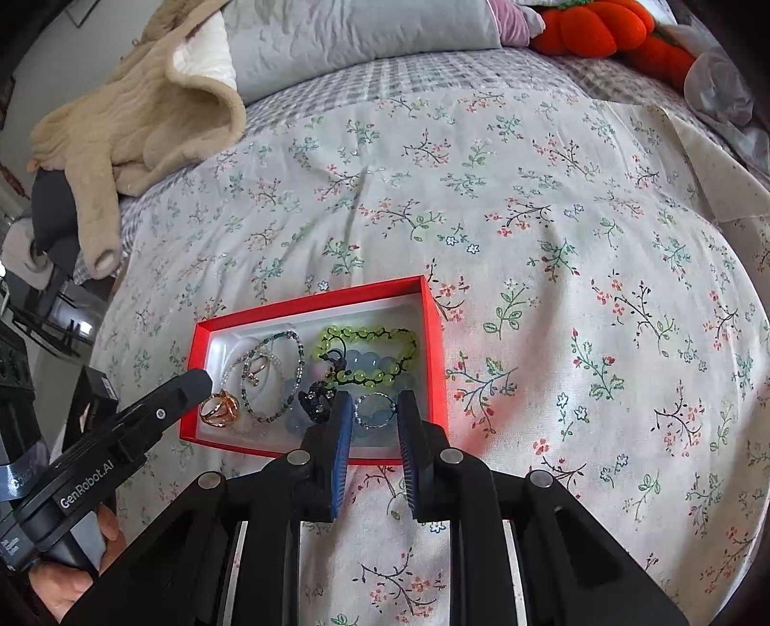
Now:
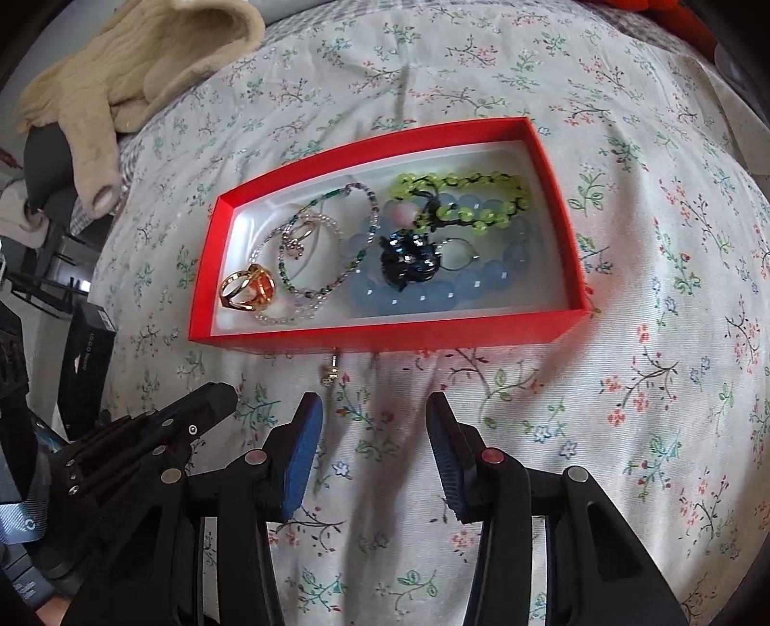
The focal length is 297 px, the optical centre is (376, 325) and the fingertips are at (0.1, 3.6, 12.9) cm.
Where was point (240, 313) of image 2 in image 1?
[215, 427]
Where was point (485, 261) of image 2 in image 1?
[376, 409]
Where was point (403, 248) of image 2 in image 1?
[316, 400]
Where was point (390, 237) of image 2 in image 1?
[307, 391]
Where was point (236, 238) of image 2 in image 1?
[213, 356]
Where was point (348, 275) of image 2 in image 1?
[285, 410]
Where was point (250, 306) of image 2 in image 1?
[221, 424]
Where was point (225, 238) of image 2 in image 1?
[204, 357]
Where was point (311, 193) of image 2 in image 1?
[264, 331]
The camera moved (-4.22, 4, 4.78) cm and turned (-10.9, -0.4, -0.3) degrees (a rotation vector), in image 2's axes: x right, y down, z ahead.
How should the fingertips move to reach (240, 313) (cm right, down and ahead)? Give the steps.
In image 1: (215, 427)
Lens distortion: too large to triangulate
Estimated depth ≈ 15.0 cm
Right of the camera ≈ -7.4 cm
Down from the camera ≈ -0.7 cm
From the fingertips = (right, down, depth) - fingertips = (-7.4, -0.7, 15.0) - (0.1, 3.6, 12.9) = (-7.5, -4.3, 2.1) cm
Would closing now pinch that exact spot? no
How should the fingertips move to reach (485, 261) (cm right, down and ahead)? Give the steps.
In image 1: (376, 409)
Lens distortion: small
Without the rotation = (376, 409) rotated by (10.9, 0.4, 0.3) degrees = (378, 350)
Parallax in x = 378 - 485 = -107 px
Pixels from centre = 378 - 376 = 2 px
Depth = (focal length * move right - pixels from centre * move ahead) / parallax = (297 * (-4.22) - 2 * 4.78) / (-107) = (-1253.34 - 9.56) / (-107) = -1262.9 / (-107) = 11.8 cm
Right of the camera ≈ 4.6 cm
Down from the camera ≈ -2.7 cm
From the fingertips = (right, down, depth) - fingertips = (4.6, -2.7, 11.8) - (0.1, 3.6, 12.9) = (4.5, -6.3, -1.1) cm
Would closing now pinch that exact spot? no
